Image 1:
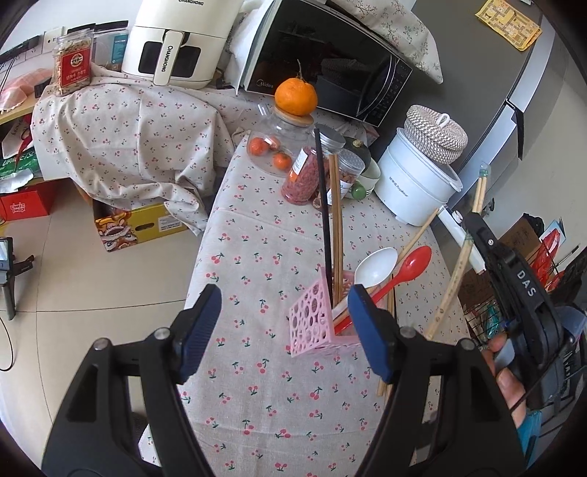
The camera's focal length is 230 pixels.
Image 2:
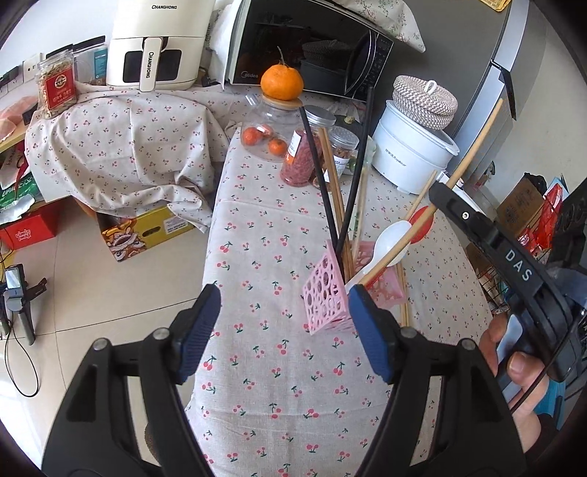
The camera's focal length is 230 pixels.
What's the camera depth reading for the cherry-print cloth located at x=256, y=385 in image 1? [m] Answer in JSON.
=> {"result_m": 0.206}
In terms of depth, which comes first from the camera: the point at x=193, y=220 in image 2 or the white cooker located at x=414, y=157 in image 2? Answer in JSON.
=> {"result": "white cooker located at x=414, y=157 in image 2"}
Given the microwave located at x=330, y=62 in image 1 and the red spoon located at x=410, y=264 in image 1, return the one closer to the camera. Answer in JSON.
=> {"result": "red spoon"}
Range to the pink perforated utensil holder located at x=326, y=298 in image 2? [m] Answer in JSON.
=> {"result_m": 0.221}
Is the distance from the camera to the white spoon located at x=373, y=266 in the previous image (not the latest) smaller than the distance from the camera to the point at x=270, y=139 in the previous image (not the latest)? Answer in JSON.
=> {"result": true}
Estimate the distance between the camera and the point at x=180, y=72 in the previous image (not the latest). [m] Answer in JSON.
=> {"result_m": 0.358}
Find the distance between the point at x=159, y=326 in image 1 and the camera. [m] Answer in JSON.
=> {"result_m": 0.462}
